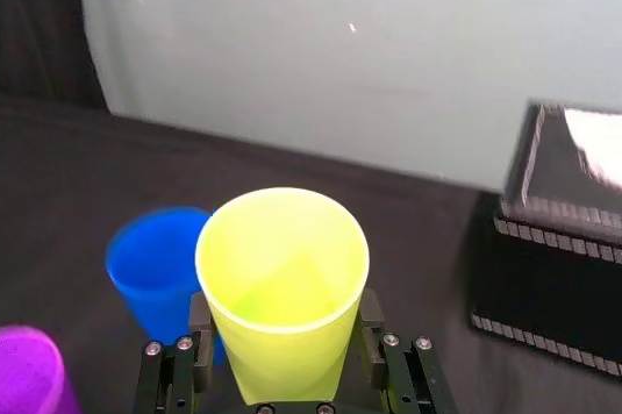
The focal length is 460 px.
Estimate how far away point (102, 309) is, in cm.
31.8
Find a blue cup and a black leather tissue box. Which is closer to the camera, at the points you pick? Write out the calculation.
Blue cup: pixel (150, 258), depth ≈ 26.9 cm
Black leather tissue box: pixel (548, 254), depth ≈ 22.0 cm
Comparison: 22.0 < 26.9
Closer to the camera: black leather tissue box
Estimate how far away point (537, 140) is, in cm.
26.7
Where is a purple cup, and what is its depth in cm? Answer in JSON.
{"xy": [0, 386], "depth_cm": 21.6}
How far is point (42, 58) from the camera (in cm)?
83.3
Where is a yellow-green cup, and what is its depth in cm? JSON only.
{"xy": [281, 254], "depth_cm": 18.0}
